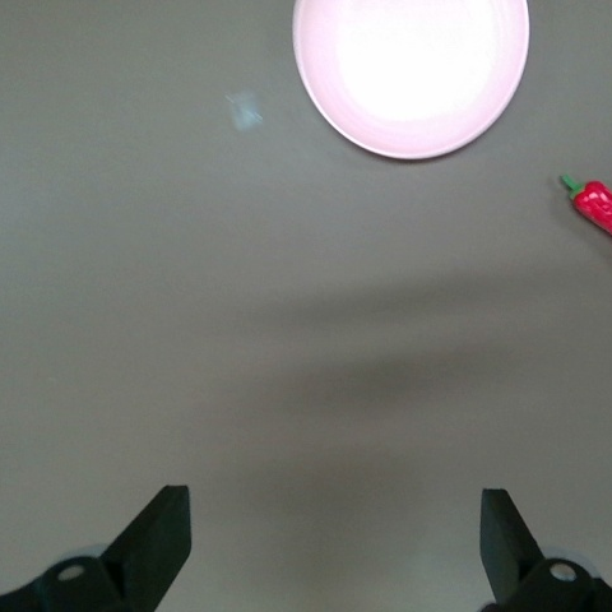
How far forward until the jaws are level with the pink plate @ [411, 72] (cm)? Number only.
29.7

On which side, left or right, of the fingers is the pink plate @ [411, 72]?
right

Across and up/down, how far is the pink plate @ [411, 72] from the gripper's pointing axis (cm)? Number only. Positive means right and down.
4.8, -25.1

